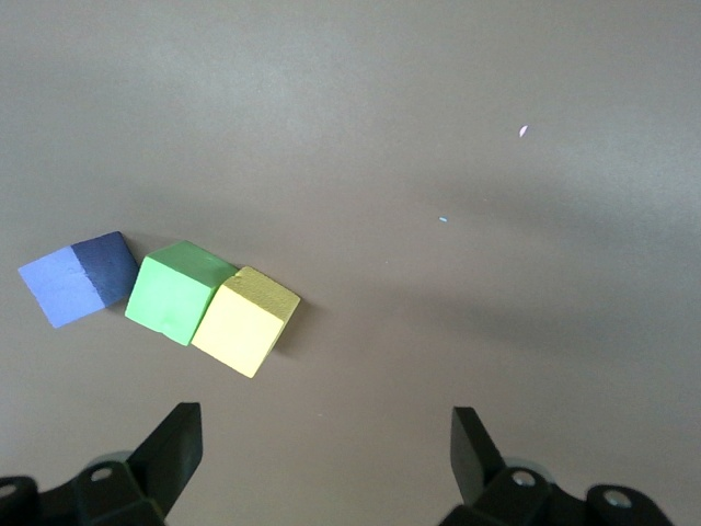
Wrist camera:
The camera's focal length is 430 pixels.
**If the photo were rotated 180 degrees, would the small matte yellow cube @ (252, 307) be to the left or right of the blue-purple block @ (81, 278)?
[A] right
[B] left**
[B]

**Drawing a vertical divider line midway between the blue-purple block @ (81, 278) and the small matte yellow cube @ (252, 307), which side of it is the blue-purple block @ (81, 278) on, left or right?
[A] left
[B] right**
[A]

**If the gripper shifted slightly left, as seen from its camera, would its distance to the green cube @ (181, 276) become smaller or larger?
[A] larger
[B] smaller**
[B]

**Pushing the green cube @ (181, 276) from its right side in the image, would it travel toward the middle or the edge of the photo?
[A] the edge
[B] the middle**
[A]

